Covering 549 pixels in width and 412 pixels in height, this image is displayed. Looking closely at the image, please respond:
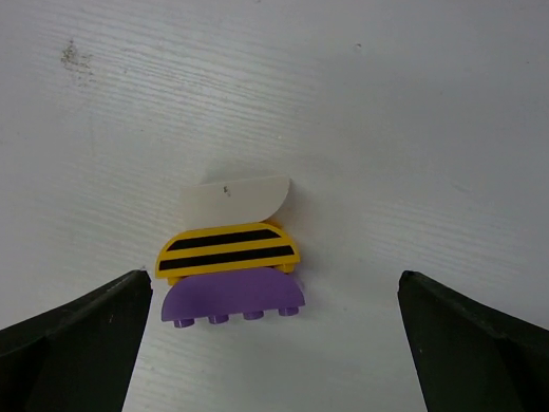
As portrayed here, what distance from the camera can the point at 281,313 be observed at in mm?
180

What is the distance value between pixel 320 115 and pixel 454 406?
5.55 inches

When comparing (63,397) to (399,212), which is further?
(399,212)

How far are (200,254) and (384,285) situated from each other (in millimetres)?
93

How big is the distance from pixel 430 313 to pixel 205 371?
132mm

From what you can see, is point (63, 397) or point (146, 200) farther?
point (146, 200)

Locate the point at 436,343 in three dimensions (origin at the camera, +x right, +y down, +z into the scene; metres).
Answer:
(0.045, 0.038, 0.113)

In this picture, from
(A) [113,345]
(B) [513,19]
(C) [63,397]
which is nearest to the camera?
(C) [63,397]

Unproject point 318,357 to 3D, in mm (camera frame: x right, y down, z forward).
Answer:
(22, 76, 206)

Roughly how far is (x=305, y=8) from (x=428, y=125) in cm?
8.1

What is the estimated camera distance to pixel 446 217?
203 millimetres

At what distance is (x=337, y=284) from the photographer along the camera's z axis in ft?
0.674

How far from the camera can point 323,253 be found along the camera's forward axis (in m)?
0.205

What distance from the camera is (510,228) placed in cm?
20.2

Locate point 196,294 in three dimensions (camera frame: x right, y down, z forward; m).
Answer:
(-0.033, 0.038, 0.177)

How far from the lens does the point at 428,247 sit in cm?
20.4

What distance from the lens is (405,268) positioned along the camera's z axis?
0.670 ft

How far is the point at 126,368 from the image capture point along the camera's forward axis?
12.9 centimetres

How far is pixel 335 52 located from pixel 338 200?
7.1 centimetres

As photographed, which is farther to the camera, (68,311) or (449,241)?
(449,241)

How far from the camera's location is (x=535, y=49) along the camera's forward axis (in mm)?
200

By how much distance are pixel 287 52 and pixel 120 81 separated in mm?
83

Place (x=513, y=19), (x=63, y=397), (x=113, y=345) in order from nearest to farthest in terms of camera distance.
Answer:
1. (x=63, y=397)
2. (x=113, y=345)
3. (x=513, y=19)
